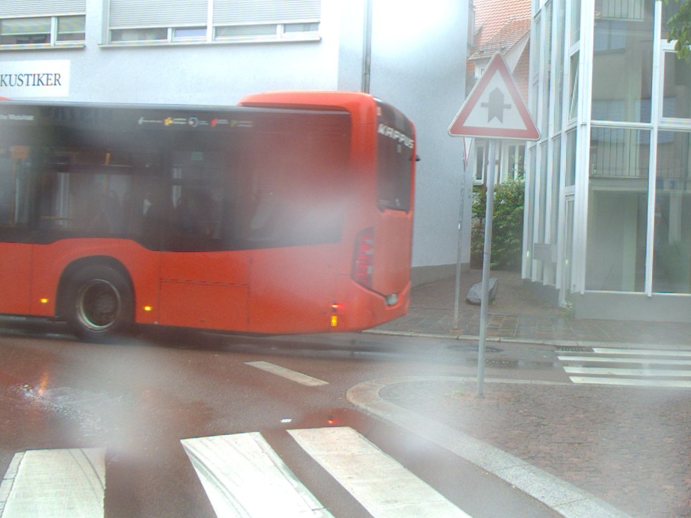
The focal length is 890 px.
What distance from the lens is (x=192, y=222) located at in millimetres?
10797

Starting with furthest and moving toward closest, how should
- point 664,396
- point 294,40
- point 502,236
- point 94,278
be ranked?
point 502,236
point 294,40
point 94,278
point 664,396

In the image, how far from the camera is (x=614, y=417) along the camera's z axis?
7188mm

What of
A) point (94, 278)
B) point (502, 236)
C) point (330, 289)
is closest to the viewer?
point (330, 289)

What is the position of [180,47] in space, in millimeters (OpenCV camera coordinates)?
(-3093, -3810, 17047)

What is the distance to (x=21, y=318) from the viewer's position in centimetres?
1123

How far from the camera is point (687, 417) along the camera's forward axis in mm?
7132

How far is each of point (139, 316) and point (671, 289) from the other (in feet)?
37.9

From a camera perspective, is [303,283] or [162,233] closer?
[303,283]

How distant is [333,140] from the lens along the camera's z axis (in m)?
10.3

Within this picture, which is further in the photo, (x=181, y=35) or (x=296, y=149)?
(x=181, y=35)

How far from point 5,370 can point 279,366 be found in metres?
3.77

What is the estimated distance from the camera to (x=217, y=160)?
13134mm

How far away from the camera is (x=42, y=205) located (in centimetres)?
1131

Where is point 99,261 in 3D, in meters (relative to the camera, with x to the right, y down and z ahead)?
(-2.96, 0.02, 11.10)

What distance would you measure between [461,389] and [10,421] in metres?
6.13

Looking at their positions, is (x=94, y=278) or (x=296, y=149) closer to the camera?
(x=296, y=149)

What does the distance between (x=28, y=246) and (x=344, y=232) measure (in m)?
4.03

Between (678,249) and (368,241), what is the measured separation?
10670 millimetres

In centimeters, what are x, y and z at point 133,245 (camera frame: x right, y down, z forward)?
(-253, -16, 1098)

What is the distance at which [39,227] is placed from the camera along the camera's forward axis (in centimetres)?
1286

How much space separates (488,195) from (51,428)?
1986 centimetres

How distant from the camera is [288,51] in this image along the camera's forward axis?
52.9 ft
